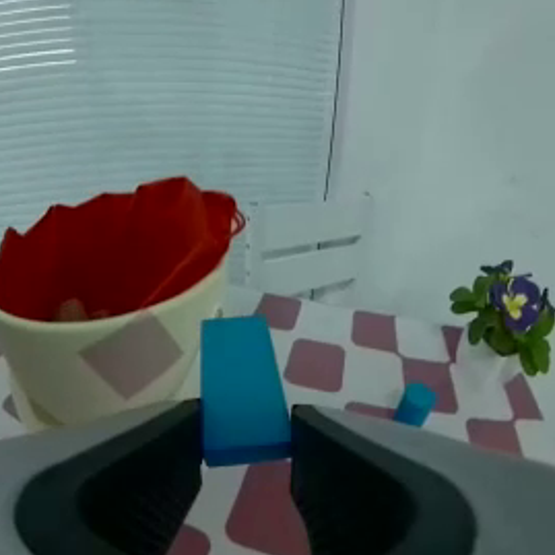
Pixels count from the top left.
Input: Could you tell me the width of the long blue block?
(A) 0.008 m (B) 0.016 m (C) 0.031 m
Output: C
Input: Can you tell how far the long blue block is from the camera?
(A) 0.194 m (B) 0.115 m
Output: B
